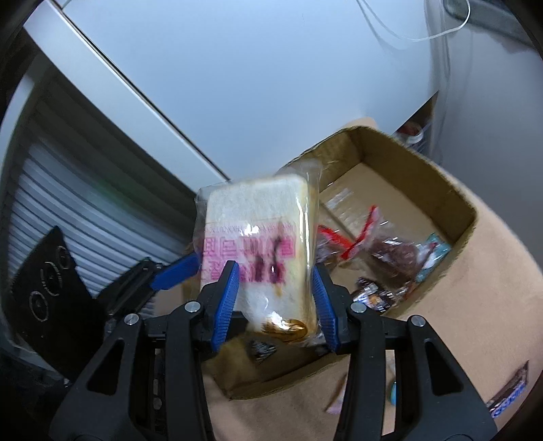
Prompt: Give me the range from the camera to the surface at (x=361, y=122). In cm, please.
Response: I'd say 30.1cm.

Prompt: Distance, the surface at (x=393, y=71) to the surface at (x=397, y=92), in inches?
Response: Roughly 2.2in.

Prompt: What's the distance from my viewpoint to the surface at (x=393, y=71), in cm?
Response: Roughly 28.5cm from the viewpoint.

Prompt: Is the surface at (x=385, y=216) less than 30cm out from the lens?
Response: yes

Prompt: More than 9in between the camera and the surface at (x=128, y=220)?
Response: yes

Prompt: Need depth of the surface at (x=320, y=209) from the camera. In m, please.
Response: Estimated at 0.241m.

